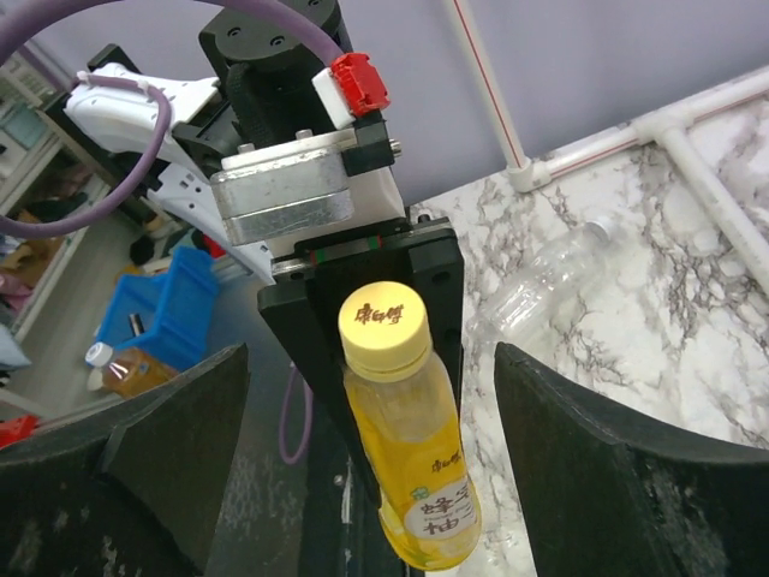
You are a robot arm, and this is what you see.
- What's the left-right separation from the fingertips to the yellow cap in mm? Format: JSON Count right as positive.
- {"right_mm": 4}
- How far must I push the gripper forward so the fingertips line up with the yellow cap in mm? Format: JSON
- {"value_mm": 11}
- Give the straight-line distance between the yellow bottle at column 397, row 378 and the tool tip. (in mm) Format: JSON
- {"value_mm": 15}
